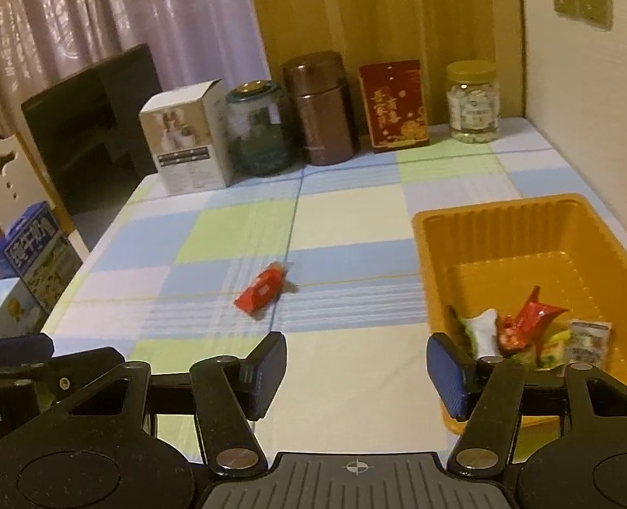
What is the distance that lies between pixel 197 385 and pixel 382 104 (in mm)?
671

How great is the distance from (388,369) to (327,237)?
0.241m

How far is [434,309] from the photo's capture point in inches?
13.26

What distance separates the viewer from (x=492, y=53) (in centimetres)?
67.3

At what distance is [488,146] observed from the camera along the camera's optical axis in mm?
674

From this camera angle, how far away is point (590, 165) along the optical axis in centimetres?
50.7

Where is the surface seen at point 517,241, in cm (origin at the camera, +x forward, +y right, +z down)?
(43.6, 23.8, -1.4)

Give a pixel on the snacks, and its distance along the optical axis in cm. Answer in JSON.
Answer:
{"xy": [527, 330], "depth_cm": 32.4}

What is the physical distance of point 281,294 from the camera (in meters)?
0.498

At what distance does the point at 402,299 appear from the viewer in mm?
444

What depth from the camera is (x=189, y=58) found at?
4.929 feet

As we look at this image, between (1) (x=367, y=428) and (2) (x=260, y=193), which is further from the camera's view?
(2) (x=260, y=193)

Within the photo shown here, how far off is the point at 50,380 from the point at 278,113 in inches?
25.47

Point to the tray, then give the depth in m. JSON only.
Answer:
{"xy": [566, 215], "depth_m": 0.412}

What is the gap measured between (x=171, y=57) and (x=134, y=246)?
3.960ft

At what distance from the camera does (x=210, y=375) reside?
0.088 meters

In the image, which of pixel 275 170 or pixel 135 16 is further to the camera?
pixel 135 16

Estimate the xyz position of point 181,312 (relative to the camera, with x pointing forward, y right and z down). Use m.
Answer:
(0.510, -0.173, 0.075)

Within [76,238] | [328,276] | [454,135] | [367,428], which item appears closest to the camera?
[367,428]
